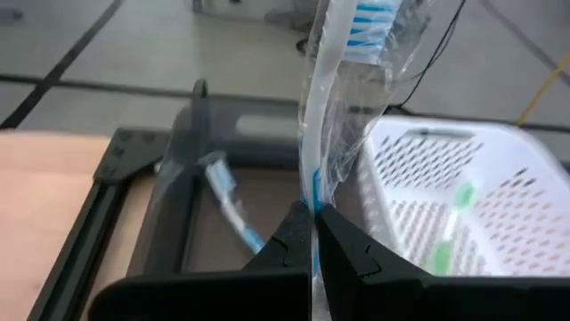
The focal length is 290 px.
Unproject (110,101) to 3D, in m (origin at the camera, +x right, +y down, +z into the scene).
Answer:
(-0.966, -0.340, 1.566)

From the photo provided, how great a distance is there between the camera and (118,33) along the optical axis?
1.998 meters

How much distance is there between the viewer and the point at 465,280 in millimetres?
36

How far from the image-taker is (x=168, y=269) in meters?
0.191

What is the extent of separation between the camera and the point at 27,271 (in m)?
0.201

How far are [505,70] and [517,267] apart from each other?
2.778 metres

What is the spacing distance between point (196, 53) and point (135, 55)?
38.1 centimetres

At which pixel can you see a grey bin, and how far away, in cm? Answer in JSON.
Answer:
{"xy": [191, 179], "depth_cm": 24.3}

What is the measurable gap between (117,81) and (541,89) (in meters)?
3.004

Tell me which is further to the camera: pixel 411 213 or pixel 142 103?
pixel 142 103

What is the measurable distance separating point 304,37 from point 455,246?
229.2 cm

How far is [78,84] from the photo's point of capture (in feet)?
5.314

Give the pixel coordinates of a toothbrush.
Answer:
[343,53]

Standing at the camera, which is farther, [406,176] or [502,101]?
[502,101]

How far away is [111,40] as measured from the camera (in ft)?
6.339

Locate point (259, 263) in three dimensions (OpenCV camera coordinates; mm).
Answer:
(-6, 22, 63)

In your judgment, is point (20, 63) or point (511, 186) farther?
point (20, 63)

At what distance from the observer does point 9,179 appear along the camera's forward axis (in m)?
0.245

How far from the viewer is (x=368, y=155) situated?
0.651 feet
